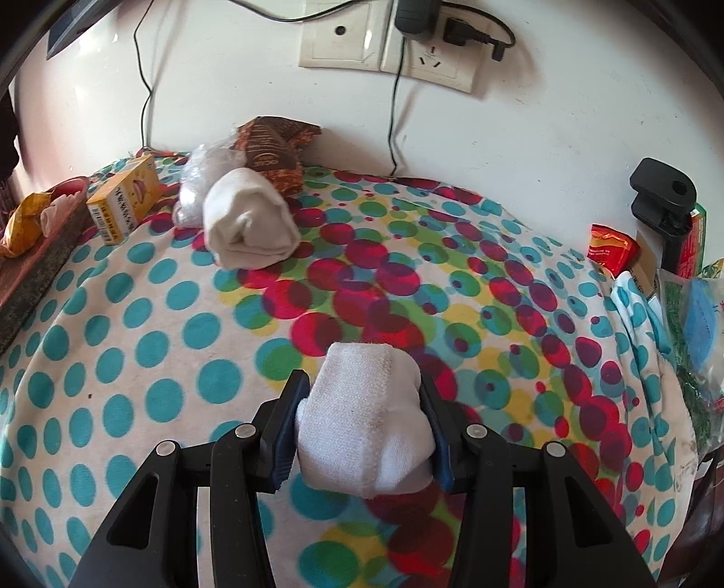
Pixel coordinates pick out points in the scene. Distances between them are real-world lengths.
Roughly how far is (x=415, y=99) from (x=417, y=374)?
247 mm

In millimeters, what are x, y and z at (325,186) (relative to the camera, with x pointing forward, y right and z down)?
(251, -35, -118)

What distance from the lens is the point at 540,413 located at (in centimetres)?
12.7

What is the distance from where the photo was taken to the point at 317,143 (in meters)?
0.264

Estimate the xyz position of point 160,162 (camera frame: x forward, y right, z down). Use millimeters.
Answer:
(281, -288, -207)

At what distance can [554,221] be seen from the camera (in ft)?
0.819

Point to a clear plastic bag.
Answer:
[199,186]

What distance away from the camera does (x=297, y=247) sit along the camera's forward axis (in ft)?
0.621

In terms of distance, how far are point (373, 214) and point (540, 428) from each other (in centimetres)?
20.1

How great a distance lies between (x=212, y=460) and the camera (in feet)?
0.196

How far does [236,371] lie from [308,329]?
0.147 feet

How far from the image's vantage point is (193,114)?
25.2cm

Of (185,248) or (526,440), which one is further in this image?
(185,248)

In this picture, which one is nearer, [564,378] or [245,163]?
[564,378]

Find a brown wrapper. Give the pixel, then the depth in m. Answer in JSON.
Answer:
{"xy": [272, 154], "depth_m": 0.196}

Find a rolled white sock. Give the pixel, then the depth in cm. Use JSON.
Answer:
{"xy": [364, 416], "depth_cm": 7.5}

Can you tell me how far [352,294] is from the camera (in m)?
0.168

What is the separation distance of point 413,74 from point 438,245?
16.4cm

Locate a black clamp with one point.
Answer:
[663,199]

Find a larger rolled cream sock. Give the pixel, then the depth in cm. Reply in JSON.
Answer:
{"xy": [249, 222], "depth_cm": 14.3}

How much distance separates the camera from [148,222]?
0.600ft

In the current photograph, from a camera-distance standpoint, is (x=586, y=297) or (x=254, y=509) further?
(x=586, y=297)
